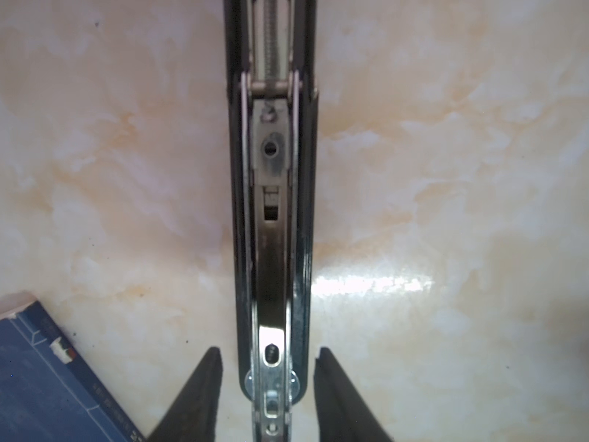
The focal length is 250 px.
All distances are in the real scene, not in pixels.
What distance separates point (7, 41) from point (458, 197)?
0.603 ft

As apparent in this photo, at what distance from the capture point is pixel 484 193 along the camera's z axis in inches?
4.20

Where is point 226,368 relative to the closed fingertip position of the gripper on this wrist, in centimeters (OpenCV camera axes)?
(-2.7, 2.8, 4.3)

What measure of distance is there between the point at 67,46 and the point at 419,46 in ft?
0.41

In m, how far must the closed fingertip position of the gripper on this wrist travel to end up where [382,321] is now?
0.06

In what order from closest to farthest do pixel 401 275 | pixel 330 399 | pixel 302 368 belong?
1. pixel 330 399
2. pixel 302 368
3. pixel 401 275

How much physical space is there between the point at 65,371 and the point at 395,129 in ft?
0.66

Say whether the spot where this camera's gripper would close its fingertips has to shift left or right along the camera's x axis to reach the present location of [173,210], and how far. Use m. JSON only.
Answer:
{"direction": "left", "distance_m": 0.043}

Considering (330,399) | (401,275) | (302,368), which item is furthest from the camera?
(401,275)

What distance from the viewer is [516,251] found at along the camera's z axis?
11.5 centimetres

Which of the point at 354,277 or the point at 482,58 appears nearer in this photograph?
the point at 482,58

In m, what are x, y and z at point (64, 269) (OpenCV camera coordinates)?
(-0.117, 0.023, 0.114)

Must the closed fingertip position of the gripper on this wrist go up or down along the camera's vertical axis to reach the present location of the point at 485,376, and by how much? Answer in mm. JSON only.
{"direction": "down", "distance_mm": 24}

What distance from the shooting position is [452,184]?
0.345 feet

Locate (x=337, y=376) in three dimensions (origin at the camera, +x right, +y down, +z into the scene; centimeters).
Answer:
(1.2, 4.4, 7.8)

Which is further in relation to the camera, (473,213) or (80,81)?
(473,213)

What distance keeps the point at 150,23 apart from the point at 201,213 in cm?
6.7

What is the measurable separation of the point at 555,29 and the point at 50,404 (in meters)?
0.28

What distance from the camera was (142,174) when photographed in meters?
0.10

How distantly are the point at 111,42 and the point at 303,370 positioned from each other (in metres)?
0.14

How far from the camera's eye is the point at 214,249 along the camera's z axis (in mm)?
112

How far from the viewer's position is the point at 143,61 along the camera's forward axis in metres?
0.09

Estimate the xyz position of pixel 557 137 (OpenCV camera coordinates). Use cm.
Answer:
(9.4, -2.8, 10.1)

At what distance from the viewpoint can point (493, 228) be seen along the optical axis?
0.11 meters

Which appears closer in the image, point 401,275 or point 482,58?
point 482,58

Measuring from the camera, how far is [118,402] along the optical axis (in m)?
0.15

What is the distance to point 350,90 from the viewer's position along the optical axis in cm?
9.2
